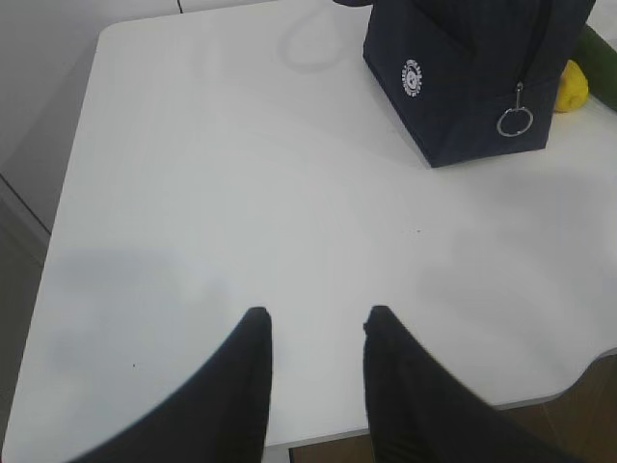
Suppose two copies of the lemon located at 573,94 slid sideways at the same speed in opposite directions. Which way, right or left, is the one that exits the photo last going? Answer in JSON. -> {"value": "left"}
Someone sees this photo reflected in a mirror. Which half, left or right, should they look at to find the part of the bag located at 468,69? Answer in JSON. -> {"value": "left"}
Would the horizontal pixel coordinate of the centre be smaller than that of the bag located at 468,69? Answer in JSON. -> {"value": "yes"}
